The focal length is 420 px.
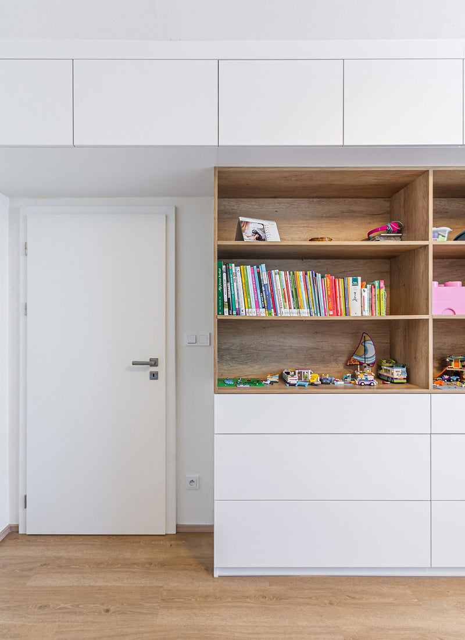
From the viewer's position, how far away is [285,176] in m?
2.10

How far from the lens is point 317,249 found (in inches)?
84.5

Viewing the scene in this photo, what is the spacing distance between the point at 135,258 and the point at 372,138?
144cm

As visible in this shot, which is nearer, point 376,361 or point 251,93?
point 251,93

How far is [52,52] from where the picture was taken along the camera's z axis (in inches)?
71.4

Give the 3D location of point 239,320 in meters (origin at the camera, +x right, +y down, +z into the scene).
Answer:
(0.04, 0.01, 2.47)

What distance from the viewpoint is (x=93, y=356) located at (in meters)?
2.52

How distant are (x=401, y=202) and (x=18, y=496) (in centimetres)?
284

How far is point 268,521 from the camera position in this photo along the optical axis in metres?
2.03

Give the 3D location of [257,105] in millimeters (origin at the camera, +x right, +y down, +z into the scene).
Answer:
(112, -947, 1848)

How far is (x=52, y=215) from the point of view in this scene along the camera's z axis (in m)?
2.51

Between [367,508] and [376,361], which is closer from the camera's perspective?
[367,508]

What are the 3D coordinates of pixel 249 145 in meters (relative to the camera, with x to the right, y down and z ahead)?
(0.07, -0.77, 1.84)

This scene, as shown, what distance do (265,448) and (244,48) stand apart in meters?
1.83

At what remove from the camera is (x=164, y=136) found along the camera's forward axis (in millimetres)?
1821

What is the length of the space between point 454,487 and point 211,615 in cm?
127

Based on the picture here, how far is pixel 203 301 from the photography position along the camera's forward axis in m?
2.56

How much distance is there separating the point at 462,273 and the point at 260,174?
136 centimetres

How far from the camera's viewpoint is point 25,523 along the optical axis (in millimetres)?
2516

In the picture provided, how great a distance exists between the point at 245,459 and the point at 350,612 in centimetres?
77
